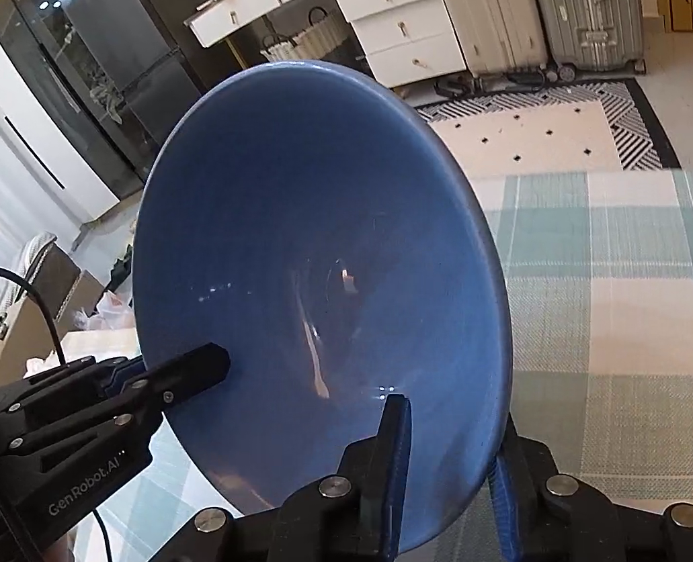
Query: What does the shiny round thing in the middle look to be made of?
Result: Glazed ceramic
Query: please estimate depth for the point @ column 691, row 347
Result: 7.8 in.
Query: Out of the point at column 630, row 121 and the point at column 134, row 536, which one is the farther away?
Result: The point at column 630, row 121.
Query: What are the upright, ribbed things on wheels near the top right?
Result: Suitcases
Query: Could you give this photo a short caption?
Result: Black robotic grippers hold up a glossy blue bowl over a checked tablecloth.
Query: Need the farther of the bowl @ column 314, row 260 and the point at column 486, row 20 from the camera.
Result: The point at column 486, row 20.
